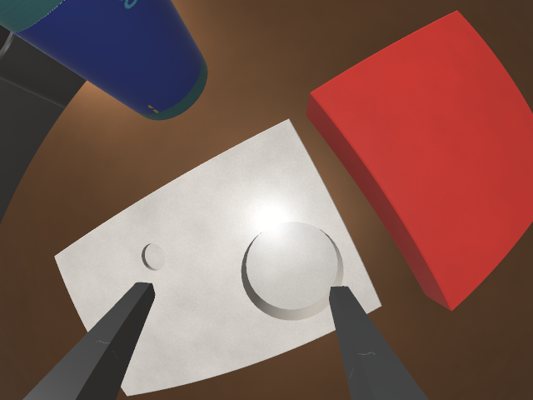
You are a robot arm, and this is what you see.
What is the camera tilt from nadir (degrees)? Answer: 5 deg.
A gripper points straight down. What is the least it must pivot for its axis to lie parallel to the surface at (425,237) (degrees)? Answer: 90 deg.
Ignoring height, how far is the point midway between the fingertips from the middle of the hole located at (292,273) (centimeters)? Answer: 2.1 centimeters.
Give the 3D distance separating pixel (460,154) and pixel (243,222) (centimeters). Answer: 12.8 centimeters.
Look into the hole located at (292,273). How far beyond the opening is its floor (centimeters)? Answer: 1.7 centimeters.
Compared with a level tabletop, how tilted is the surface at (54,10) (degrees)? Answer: 89 deg.
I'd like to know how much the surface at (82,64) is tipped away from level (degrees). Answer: 90 deg.
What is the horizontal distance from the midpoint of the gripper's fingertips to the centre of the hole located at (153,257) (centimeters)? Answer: 5.8 centimeters.
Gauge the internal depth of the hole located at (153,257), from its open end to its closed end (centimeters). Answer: 0.4 centimeters.
